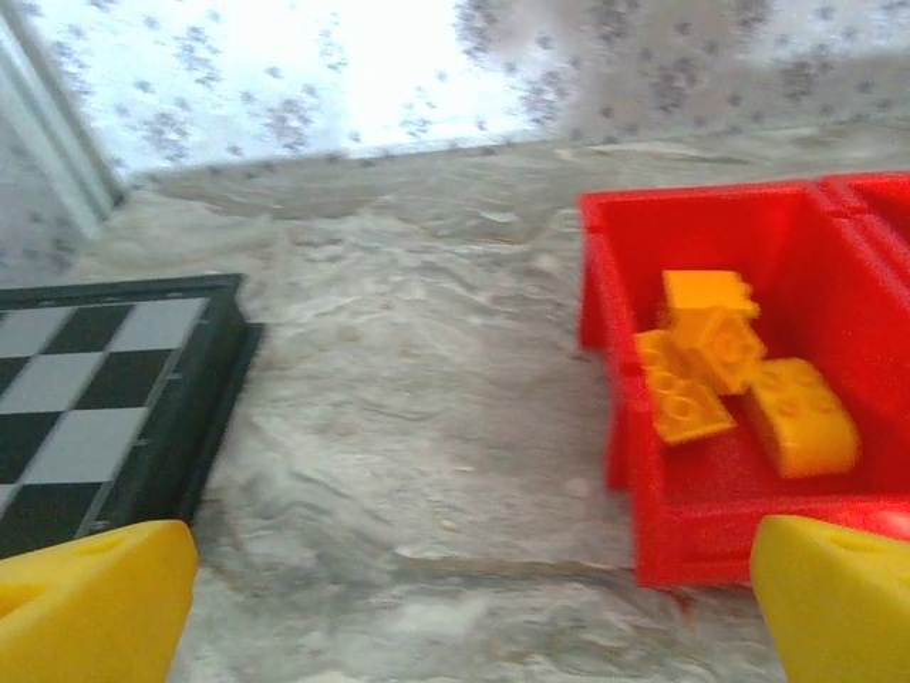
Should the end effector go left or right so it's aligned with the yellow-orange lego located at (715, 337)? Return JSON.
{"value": "right"}
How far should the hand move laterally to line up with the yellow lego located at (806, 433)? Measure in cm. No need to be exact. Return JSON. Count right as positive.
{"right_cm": 15}
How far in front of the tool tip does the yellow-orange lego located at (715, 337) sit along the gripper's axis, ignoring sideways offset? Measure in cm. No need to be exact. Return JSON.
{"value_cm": 17}
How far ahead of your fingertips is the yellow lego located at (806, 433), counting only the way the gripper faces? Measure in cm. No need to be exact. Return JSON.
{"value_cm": 13}
